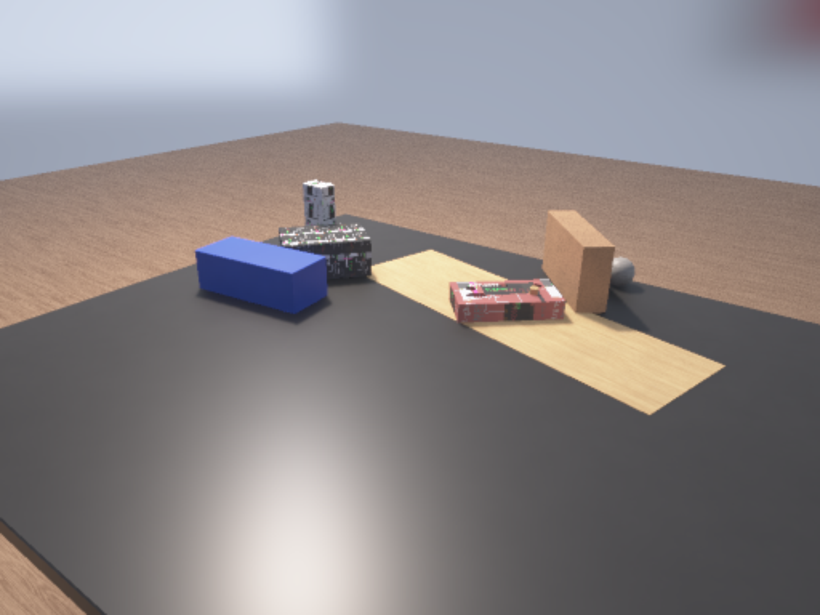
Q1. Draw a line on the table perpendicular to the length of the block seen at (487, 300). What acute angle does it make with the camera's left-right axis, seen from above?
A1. approximately 84 deg

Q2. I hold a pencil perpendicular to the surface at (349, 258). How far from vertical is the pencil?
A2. approximately 90 deg

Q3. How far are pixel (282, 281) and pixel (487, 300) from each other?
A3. approximately 36 centimeters

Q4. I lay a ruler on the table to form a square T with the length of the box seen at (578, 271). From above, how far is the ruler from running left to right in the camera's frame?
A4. approximately 5 deg

